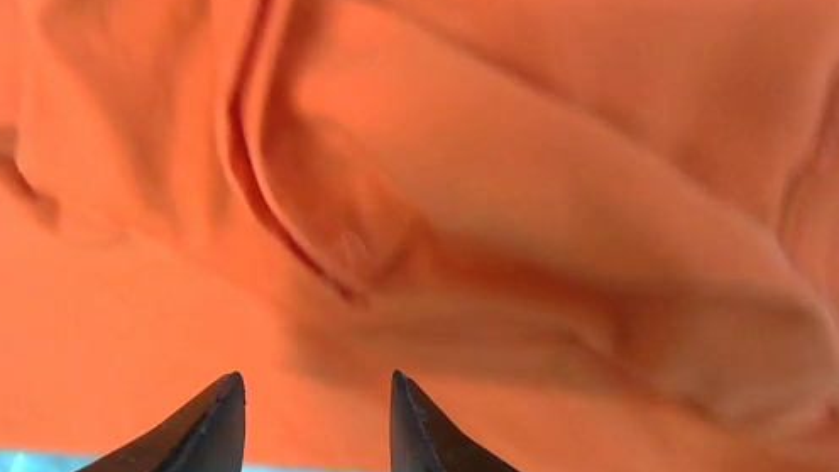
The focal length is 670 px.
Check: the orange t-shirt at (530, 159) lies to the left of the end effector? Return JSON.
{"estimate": false}

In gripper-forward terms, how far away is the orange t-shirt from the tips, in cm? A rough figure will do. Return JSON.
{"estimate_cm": 4}

